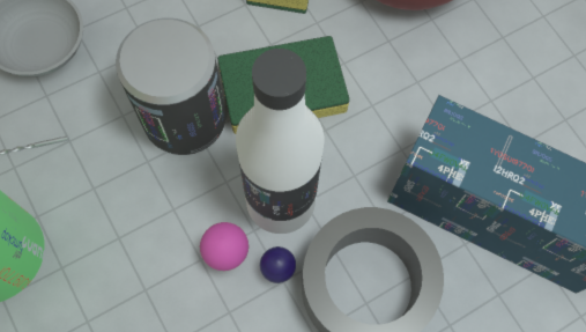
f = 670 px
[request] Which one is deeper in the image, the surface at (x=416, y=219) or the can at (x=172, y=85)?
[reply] the surface at (x=416, y=219)
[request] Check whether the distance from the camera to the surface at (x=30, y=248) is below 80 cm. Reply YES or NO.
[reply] YES
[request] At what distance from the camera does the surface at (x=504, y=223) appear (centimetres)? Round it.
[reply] 50 cm
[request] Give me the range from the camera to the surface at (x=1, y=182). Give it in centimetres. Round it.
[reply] 59 cm
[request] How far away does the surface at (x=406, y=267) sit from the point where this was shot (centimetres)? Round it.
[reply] 56 cm
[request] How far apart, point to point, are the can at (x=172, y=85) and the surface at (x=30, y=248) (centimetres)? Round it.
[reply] 17 cm
